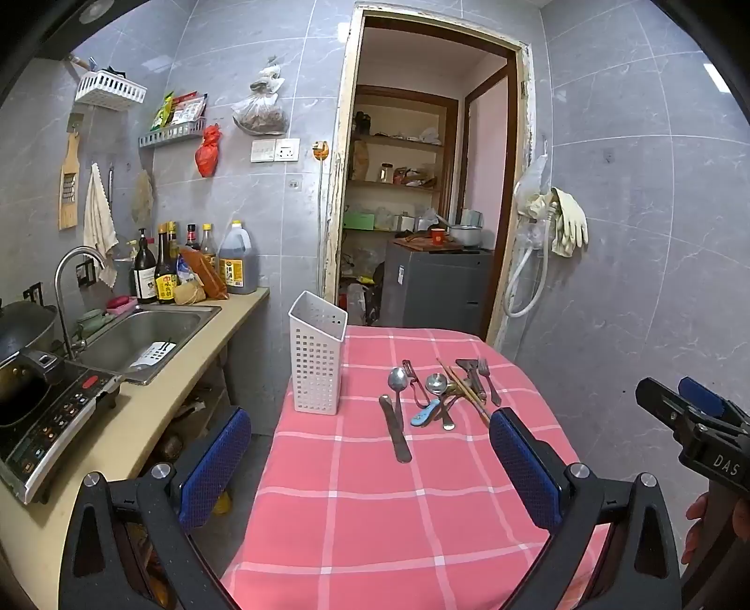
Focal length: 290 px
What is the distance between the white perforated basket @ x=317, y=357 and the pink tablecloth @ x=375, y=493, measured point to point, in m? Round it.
Estimated: 0.20 metres.

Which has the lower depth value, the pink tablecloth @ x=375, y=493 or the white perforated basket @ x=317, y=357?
The pink tablecloth.

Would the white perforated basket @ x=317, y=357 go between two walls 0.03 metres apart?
no

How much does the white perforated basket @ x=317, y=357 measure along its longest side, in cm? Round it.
About 19 centimetres, I think.

